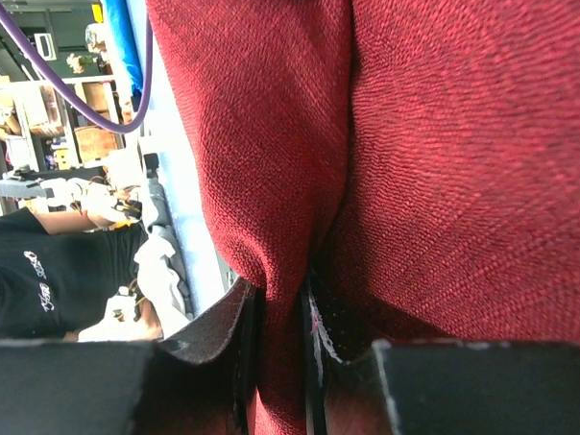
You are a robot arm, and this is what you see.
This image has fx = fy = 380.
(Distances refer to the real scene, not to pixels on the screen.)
Measured point to point, the spot at pixel (48,22) and the spot at pixel (413,72) are 189 inches apart.
Measured point to point, the spot at pixel (490,308) and the spot at pixel (116,232) are 43 inches apart.
Measured point to point, the napkin @ (441,162) and the spot at pixel (62,57) are 180 inches apart.
The napkin @ (441,162) is at a depth of 3 inches.
The camera is separated from the spot at pixel (48,22) by 146 inches.
The distance between the lens and the spot at pixel (413,72) is 3 inches.
